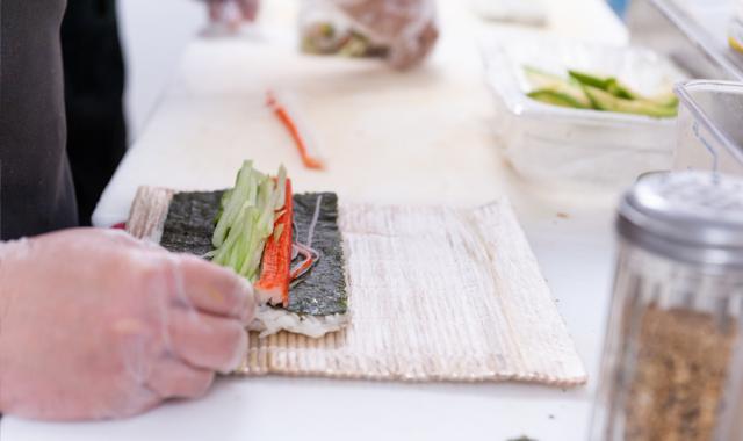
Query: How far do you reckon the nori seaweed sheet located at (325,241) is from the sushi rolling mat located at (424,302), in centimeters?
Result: ~8.5 centimeters
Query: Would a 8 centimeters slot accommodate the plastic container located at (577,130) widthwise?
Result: no
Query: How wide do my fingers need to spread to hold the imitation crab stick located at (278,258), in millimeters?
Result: That'd be about 16 millimeters.
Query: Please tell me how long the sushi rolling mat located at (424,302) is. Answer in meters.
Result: Around 0.261 meters long.
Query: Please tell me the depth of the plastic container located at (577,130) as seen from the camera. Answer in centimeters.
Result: I'd say 101.7 centimeters.
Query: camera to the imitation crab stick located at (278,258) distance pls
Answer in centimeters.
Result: About 84.7 centimeters from the camera.
